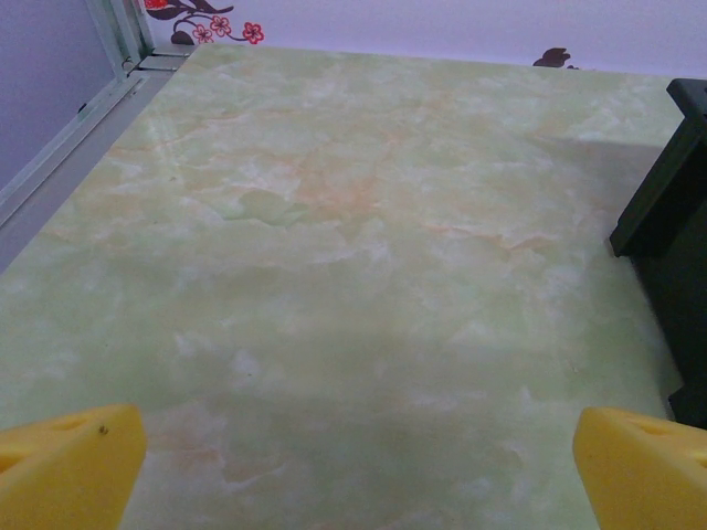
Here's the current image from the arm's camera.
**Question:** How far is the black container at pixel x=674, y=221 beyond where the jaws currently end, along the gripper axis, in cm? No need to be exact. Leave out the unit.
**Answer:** 11

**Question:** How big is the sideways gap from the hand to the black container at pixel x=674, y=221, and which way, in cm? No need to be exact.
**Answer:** 14 to the right

